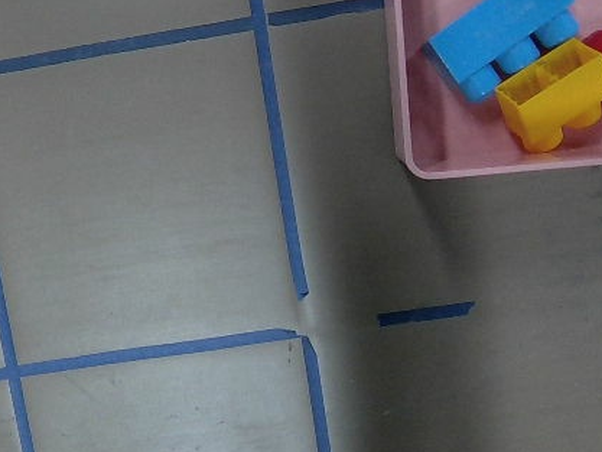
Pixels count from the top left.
Q: From the viewpoint of this shot, is the point at (x=77, y=91) under 100 cm away? Return a boolean.
A: True
Q: Tell me the distance from the viewpoint to the point at (x=210, y=373). A rough figure will do.
A: That's 53 cm.
Q: Kindly provide the distance between the point at (x=77, y=91) and the point at (x=36, y=2). A rough figure will do.
A: That's roughly 7 cm.
Q: Estimate the distance from the camera to the point at (x=3, y=163). A rough figure will do.
A: Estimated at 51 cm.
Q: How far off is the point at (x=36, y=2) from whoever took this picture? A rough figure will do.
A: Close to 50 cm.
